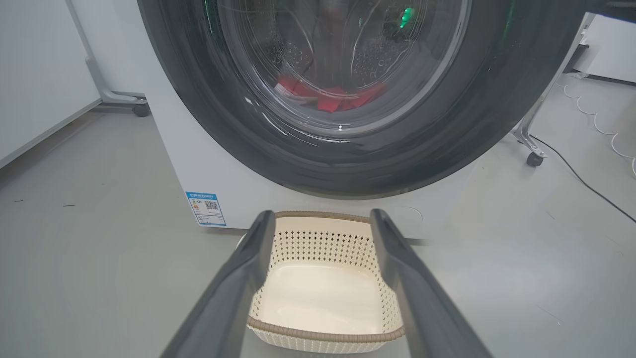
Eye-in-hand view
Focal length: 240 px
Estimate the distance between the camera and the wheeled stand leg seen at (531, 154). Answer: 878 mm
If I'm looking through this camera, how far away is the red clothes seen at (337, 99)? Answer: 381 mm
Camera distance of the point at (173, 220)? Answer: 571 mm
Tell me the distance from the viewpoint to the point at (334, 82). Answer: 377 mm
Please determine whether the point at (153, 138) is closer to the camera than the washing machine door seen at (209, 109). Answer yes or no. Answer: no
